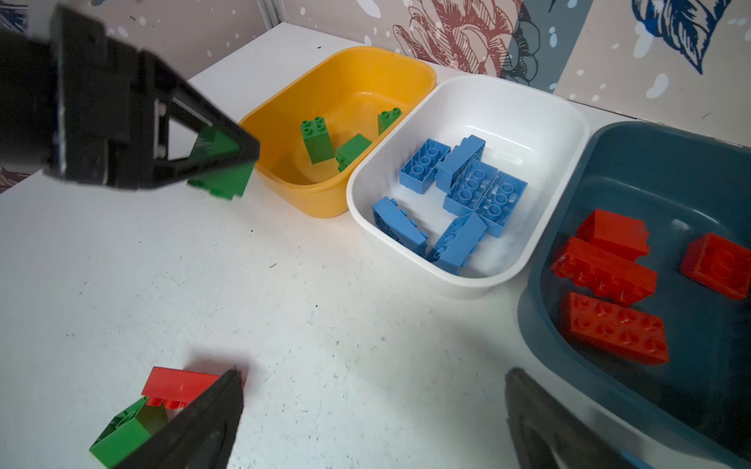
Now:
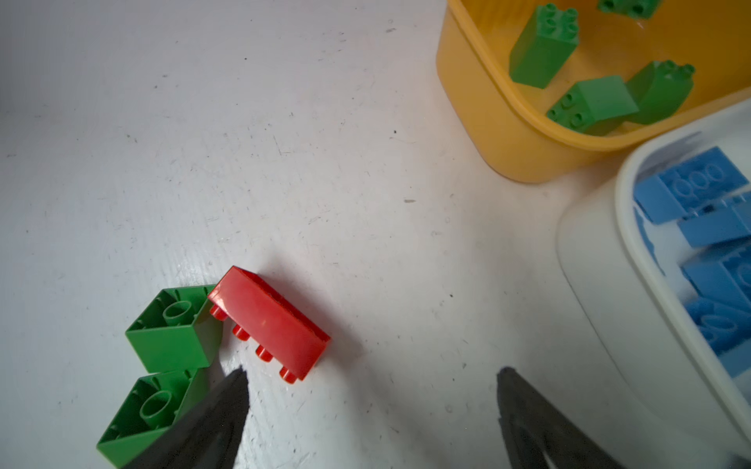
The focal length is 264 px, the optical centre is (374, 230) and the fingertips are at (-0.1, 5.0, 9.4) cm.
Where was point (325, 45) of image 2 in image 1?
[192, 206]
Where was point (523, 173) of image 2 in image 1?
[329, 211]
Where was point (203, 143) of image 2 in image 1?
[123, 309]
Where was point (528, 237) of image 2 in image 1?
[353, 243]
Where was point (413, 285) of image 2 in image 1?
[290, 314]
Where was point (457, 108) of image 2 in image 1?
[283, 197]
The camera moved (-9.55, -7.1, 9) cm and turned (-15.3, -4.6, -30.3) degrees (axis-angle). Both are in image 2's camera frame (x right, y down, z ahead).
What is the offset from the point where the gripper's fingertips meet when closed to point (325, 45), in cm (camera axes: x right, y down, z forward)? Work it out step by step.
In image 1: (192, 206)
Lens distortion: small
With the camera's turn undone = (192, 206) rotated by (15.3, 4.6, 30.3) degrees = (260, 46)
Disparity in x = 260 - 325 = -65 px
Pixels from centre = 260 - 374 = -114 px
Depth = (focal length * move right - pixels from centre * move ahead) / disparity = (264 * (-9.55) - (-114) * 9) / (-65) = (-2521.2 - (-1026)) / (-65) = -1495.2 / (-65) = 23.0 cm
Right of the camera: about -4.3 cm
Down from the camera: about -15.2 cm
Offset = (right, down, depth) - fingertips = (-4.3, -15.2, 23.0) - (-0.1, 5.0, 9.4) = (-4.2, -20.2, 13.6) cm
Would the fingertips close on that exact spot? no
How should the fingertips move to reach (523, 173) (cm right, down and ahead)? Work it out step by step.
In image 1: (329, 211)
Lens distortion: small
With the camera's turn undone = (329, 211) rotated by (15.3, 4.6, 30.3) degrees = (383, 125)
Disparity in x = 383 - 523 = -140 px
Pixels from centre = 383 - 374 = 9 px
Depth = (focal length * move right - pixels from centre * move ahead) / disparity = (264 * (-9.55) - 9 * 9) / (-140) = (-2521.2 - 81) / (-140) = -2602.2 / (-140) = 18.6 cm
Right of the camera: about 10.5 cm
Down from the camera: about -3.8 cm
Offset = (right, down, depth) - fingertips = (10.5, -3.8, 18.6) - (-0.1, 5.0, 9.4) = (10.6, -8.8, 9.2) cm
Would the fingertips close on that exact spot? no
